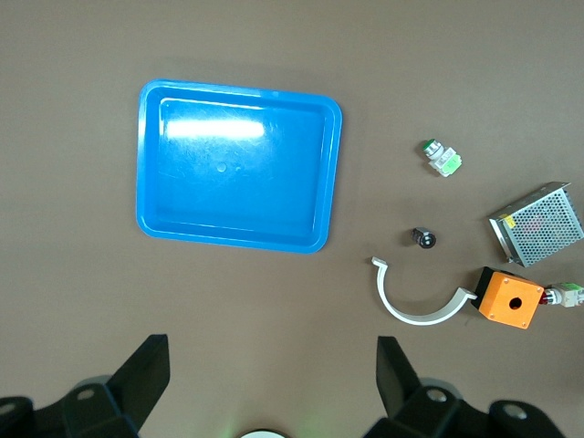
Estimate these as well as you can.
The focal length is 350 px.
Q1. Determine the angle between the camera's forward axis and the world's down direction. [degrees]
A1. 10°.

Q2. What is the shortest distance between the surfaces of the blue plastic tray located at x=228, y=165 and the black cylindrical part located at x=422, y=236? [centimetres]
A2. 14.4cm.

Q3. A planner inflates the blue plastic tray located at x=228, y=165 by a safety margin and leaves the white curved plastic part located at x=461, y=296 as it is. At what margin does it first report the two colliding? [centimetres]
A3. 8.8cm.

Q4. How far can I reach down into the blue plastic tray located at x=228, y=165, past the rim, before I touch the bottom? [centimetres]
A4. 2.7cm.

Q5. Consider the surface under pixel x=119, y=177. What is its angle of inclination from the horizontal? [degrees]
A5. 0°.

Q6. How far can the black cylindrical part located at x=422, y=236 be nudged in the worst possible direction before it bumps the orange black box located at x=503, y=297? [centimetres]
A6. 12.1cm.

